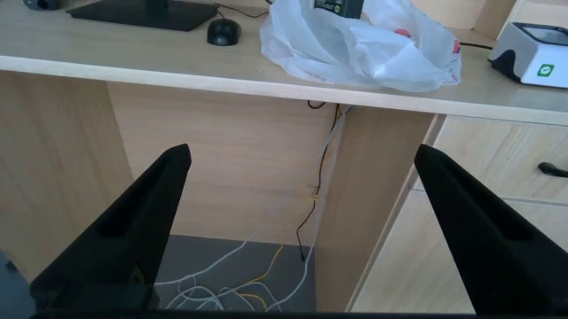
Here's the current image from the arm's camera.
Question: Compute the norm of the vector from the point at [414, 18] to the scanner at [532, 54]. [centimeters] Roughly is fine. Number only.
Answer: 17

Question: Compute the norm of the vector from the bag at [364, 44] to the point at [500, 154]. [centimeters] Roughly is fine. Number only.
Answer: 29

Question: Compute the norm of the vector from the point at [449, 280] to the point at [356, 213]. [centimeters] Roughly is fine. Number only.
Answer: 22

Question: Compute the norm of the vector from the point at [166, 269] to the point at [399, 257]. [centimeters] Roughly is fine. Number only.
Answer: 92

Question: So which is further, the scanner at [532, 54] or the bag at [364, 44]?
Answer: scanner

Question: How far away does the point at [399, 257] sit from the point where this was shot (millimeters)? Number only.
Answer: 539

